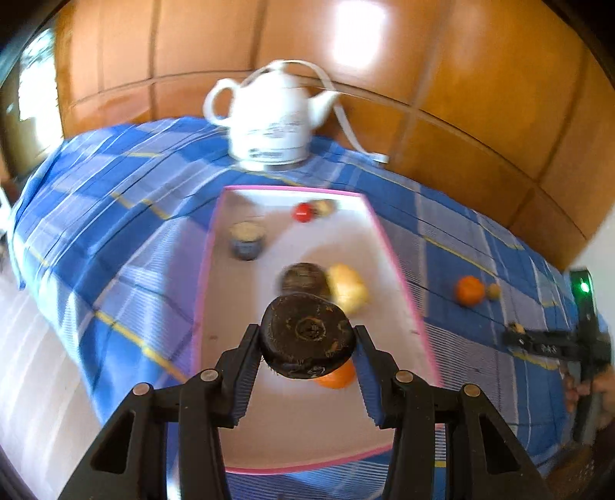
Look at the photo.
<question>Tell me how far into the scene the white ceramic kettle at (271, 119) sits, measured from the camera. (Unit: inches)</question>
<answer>12.3 in</answer>
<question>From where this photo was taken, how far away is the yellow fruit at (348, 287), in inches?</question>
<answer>8.0 in</answer>
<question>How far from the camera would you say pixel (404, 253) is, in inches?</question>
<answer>11.9 in</answer>
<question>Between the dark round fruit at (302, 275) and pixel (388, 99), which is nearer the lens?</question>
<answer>the dark round fruit at (302, 275)</answer>
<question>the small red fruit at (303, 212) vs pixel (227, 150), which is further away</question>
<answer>pixel (227, 150)</answer>
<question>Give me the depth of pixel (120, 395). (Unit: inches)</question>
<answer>5.1 in</answer>
